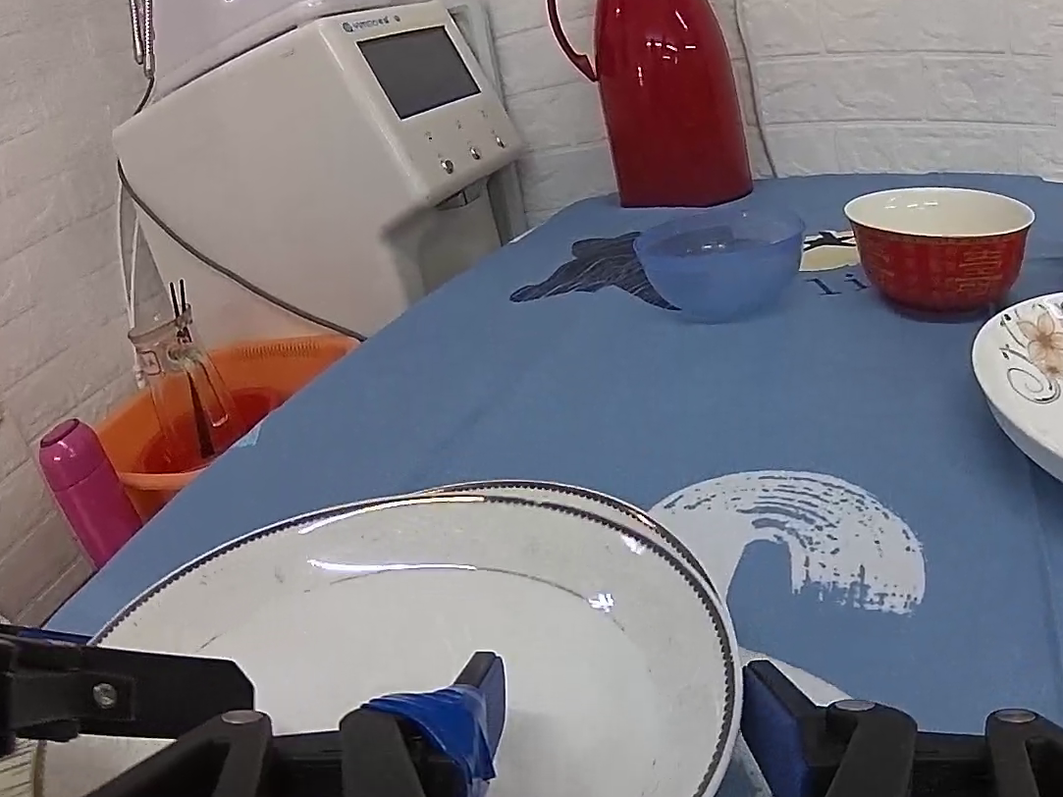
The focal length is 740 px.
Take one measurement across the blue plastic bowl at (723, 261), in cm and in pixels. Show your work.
Real size ≈ 8.9 cm
Edge pixels: (649, 280), (801, 247)
Size in the image = √((801 - 649)² + (280 - 247)²) = 156 px
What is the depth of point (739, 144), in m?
0.68
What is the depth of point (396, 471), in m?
0.34
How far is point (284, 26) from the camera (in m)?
0.58
